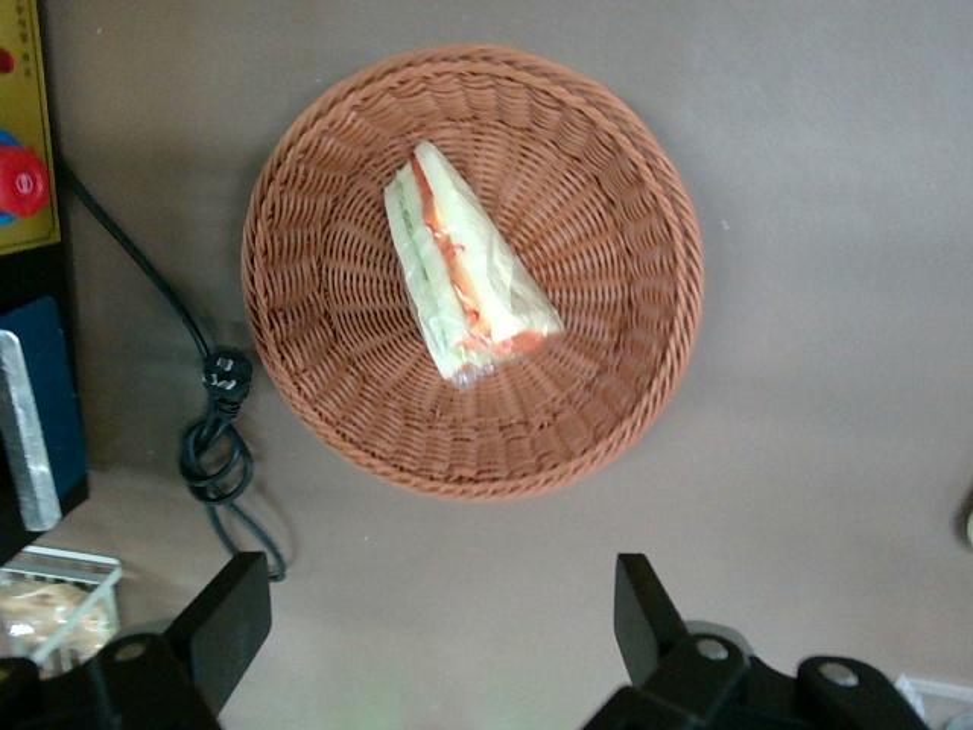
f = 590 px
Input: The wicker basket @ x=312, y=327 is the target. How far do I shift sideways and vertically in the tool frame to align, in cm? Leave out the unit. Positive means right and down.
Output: [-11.4, -4.1]
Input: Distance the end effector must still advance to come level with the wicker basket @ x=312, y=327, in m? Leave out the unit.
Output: 0.271
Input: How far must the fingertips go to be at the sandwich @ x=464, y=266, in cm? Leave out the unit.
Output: 19.1
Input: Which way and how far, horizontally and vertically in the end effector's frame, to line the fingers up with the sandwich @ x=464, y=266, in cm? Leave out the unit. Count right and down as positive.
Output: [-0.1, -8.2]
